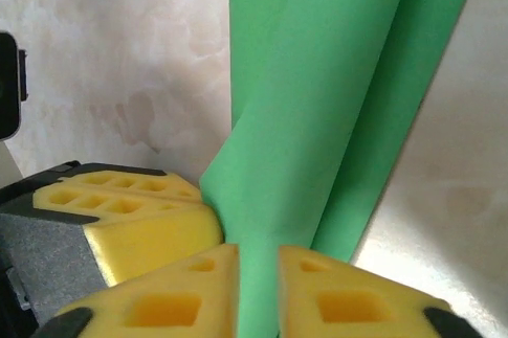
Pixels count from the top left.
Lining up with the paper at x=321, y=79 — what's the left/right and up/down move for the gripper? Give it in millimetres. A rough figure will do. Format: JSON Positive means right and up.
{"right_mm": 14, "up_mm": 37}

Report the depth value at the paper at x=321, y=79. Give it in millimetres. A rough figure will do. Format: JSON
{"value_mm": 95}

